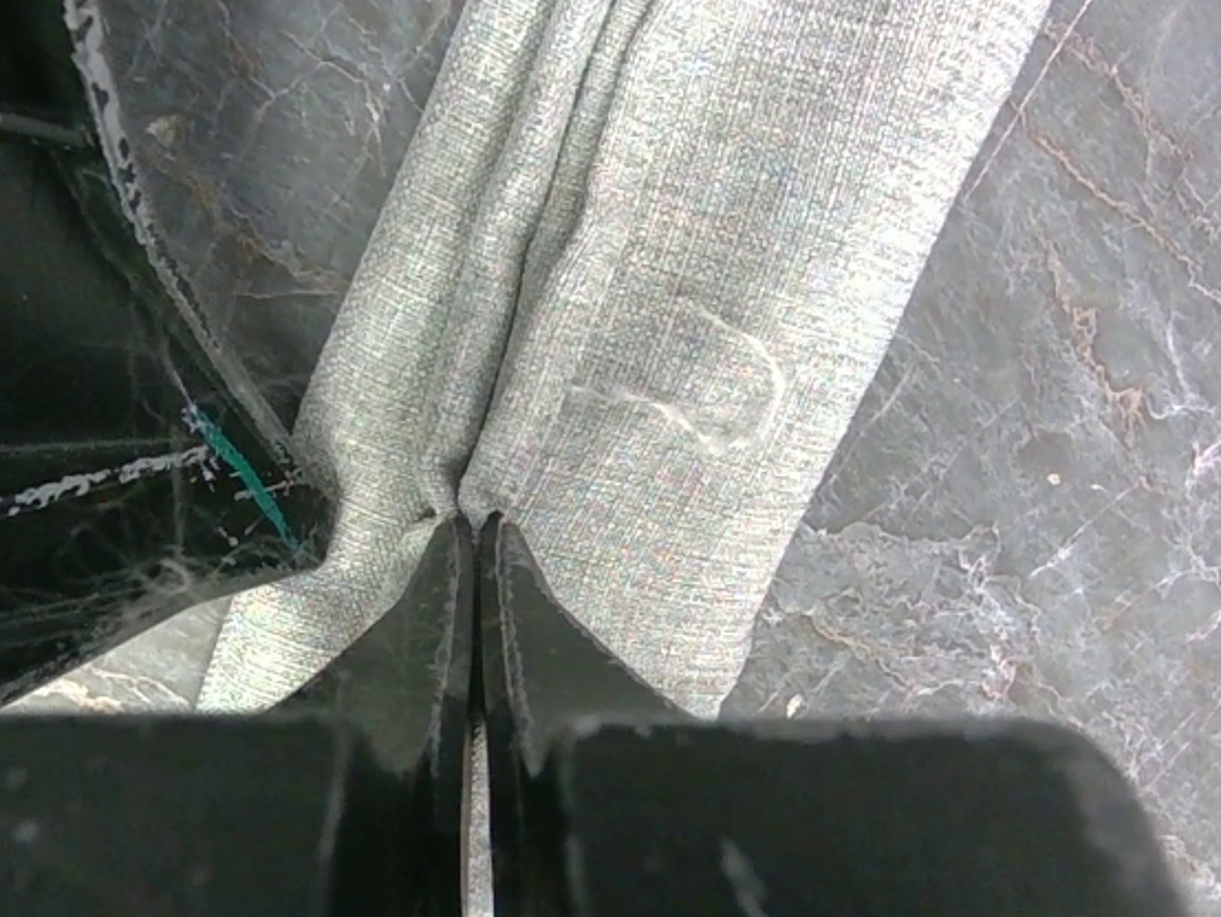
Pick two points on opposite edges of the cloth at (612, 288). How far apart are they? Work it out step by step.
Actual size ≈ 8.7 cm
Edge pixels: (394, 184), (856, 404)
Size in the image = √((856 - 394)² + (404 - 184)²) = 512 px
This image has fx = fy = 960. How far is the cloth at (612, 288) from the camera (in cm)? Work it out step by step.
Distance = focal length × actual size / size in the image = 960 × 8.7 / 512 = 16.3 cm
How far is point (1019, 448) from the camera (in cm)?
20.0
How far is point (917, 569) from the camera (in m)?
0.20
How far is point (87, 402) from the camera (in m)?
0.11
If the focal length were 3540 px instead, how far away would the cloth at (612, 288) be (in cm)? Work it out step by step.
Distance = focal length × actual size / size in the image = 3540 × 8.7 / 512 = 60.2 cm
